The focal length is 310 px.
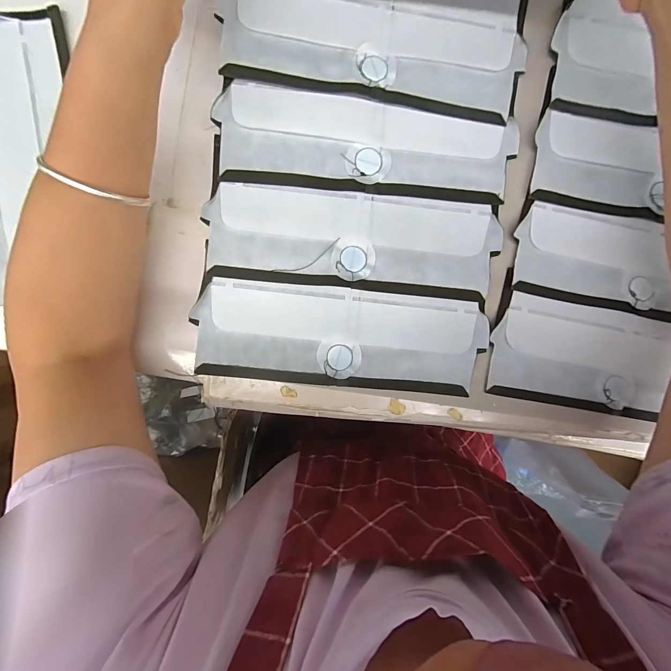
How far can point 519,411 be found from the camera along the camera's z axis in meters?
0.28

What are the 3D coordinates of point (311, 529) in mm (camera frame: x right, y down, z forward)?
(-17, 139, 225)

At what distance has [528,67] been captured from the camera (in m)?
0.26

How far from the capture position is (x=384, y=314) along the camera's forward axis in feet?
0.87

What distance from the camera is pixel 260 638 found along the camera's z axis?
0.16 metres

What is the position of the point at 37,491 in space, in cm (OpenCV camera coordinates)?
(-16.5, 8.7, 17.4)

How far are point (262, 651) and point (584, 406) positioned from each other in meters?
0.30

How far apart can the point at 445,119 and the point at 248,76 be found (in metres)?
0.16

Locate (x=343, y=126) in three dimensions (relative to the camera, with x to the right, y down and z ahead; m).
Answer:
(0.006, -0.167, 0.251)

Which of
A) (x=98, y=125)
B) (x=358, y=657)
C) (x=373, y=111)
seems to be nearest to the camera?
(x=358, y=657)

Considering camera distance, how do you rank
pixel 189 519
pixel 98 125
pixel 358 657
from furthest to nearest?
1. pixel 189 519
2. pixel 98 125
3. pixel 358 657

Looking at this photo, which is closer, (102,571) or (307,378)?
(102,571)

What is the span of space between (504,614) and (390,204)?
11.12 inches

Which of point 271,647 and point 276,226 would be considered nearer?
point 271,647

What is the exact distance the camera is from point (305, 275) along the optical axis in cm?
25.7

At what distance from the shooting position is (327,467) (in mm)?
290

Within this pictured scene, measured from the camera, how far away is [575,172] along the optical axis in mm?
267

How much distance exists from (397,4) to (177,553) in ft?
1.40

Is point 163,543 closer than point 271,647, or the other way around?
point 271,647

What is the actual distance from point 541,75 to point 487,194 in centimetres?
10.6

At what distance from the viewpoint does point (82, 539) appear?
17.0 centimetres

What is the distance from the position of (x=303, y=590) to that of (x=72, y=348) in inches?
8.61

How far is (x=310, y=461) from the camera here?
296mm
